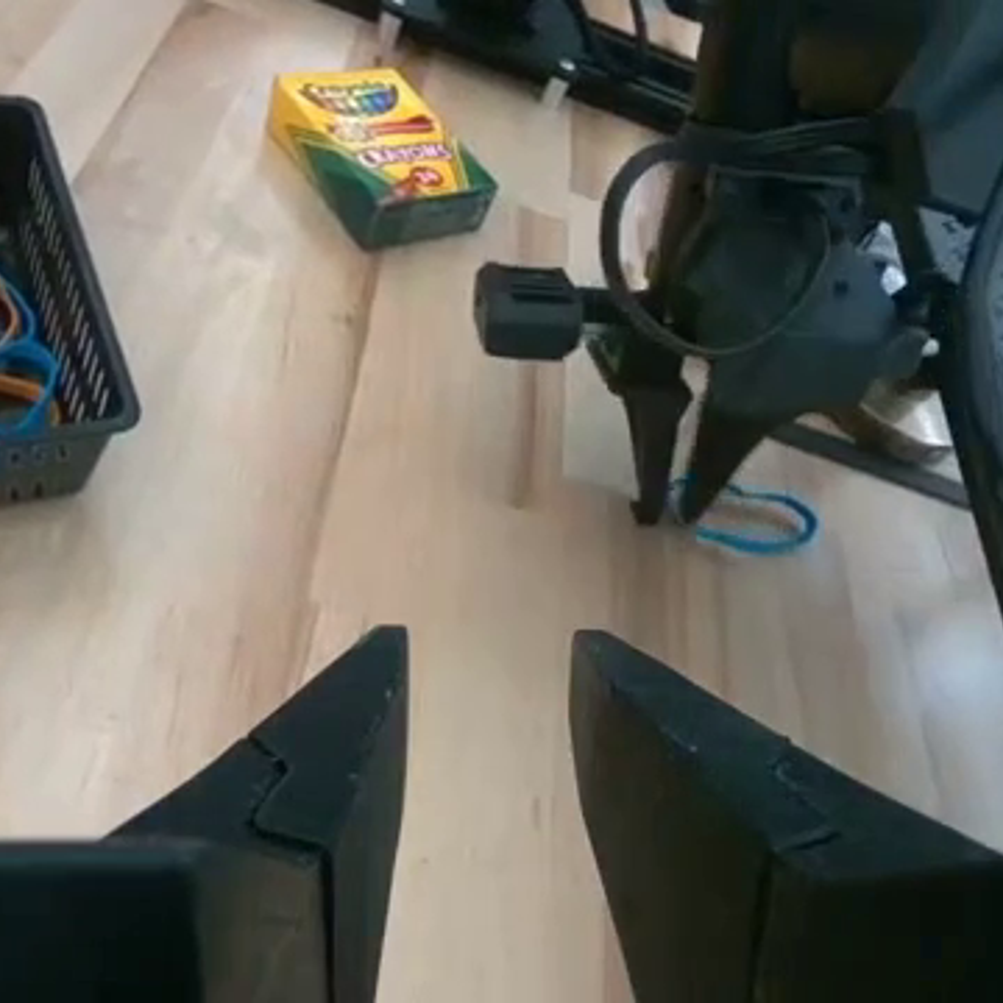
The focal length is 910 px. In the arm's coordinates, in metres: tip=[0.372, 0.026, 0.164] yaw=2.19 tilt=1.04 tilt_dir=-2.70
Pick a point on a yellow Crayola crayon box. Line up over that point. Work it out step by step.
Yellow Crayola crayon box: at (408, 190)
Where the gripper would land: (265, 952)
Gap right in the image: about 0.024 m
Gap up in the image: about 0.312 m
Image right, in the arm's axes = (cos(yaw), sin(yaw)) = (cos(2.19), sin(2.19)) = (-0.580, 0.814)
Image up, in the arm's axes = (-sin(yaw), cos(yaw)) = (-0.814, -0.580)
Move = gap right * image right + gap up * image up = 0.024 * (-0.580, 0.814) + 0.312 * (-0.814, -0.580) = (-0.268, -0.161) m
New position = tip + move = (0.372, 0.026) + (-0.268, -0.161) = (0.104, -0.135) m
Length of the move = sqrt((-0.268)^2 + (-0.161)^2) = 0.313 m
Lined up before the move (within 0.02 m)? 0.313 >= 0.02, so no
